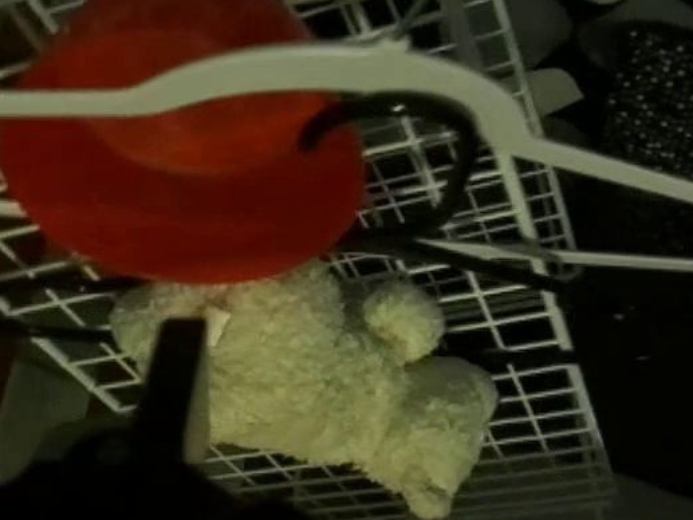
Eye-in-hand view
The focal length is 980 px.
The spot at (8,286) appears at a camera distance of 16.6 inches.
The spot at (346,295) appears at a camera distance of 16.8 inches.
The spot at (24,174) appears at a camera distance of 12.4 inches.
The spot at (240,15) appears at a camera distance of 11.6 inches.
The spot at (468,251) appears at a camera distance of 16.5 inches.
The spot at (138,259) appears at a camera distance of 13.2 inches.
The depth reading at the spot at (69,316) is 18.2 inches.
